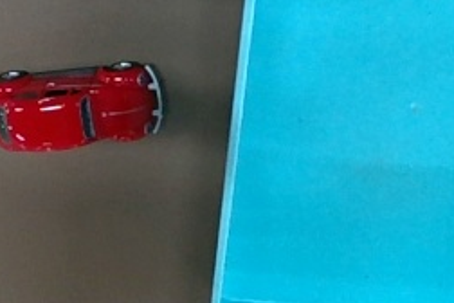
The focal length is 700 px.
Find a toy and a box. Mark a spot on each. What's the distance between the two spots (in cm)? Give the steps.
Toy: pixel (67, 109), depth ≈ 40.0 cm
Box: pixel (422, 92), depth ≈ 42.4 cm
Gap in the image plane ≈ 21.3 cm
Depth gap = 42.4 − 40.0 = 2.4 cm
Total distance = √(gap in the image plane² + depth gap²) = √(21.3² + 2.4²) = 21.4 cm
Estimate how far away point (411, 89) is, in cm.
42.4
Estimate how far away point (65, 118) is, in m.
0.402
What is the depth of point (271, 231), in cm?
45.7
